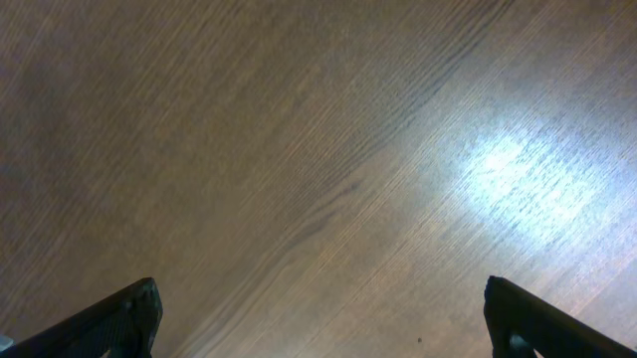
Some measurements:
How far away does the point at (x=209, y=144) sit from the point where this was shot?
around 28.0 centimeters

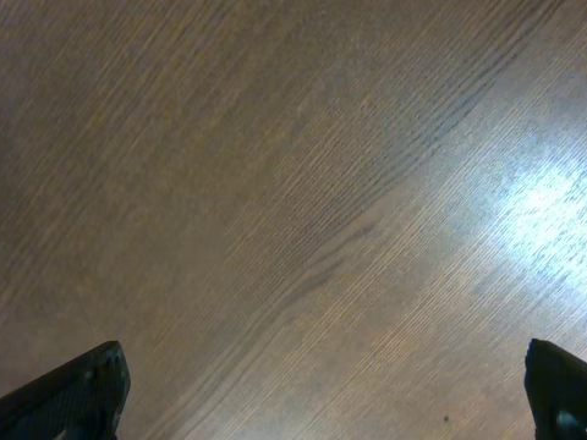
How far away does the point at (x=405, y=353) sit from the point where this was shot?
around 31.6 centimeters

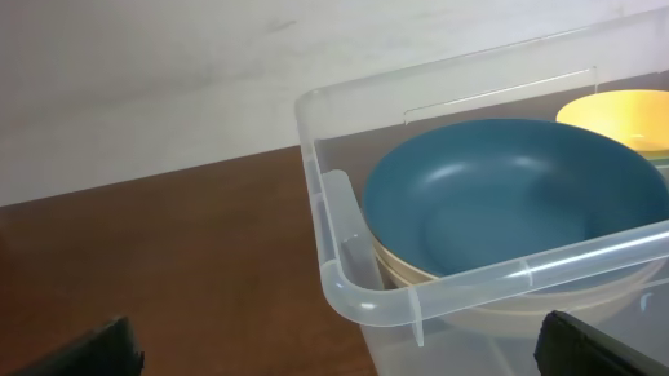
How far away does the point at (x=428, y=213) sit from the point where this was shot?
around 35.5 centimeters

